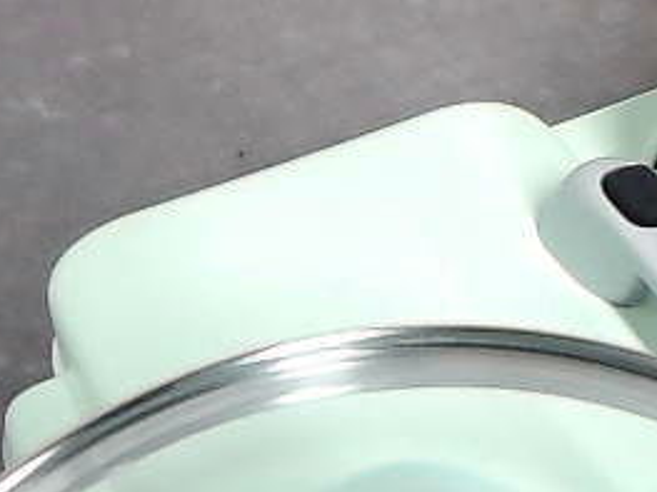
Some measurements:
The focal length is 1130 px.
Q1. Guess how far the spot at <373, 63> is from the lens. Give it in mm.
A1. Roughly 504mm.

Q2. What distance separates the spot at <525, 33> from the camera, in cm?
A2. Roughly 51.9cm.

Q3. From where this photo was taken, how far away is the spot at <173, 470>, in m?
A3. Roughly 0.182m.

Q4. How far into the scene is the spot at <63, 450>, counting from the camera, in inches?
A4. Roughly 6.9in.

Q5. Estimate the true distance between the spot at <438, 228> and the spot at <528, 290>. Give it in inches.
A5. Roughly 1.3in.

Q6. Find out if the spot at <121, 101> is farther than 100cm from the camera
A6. No.

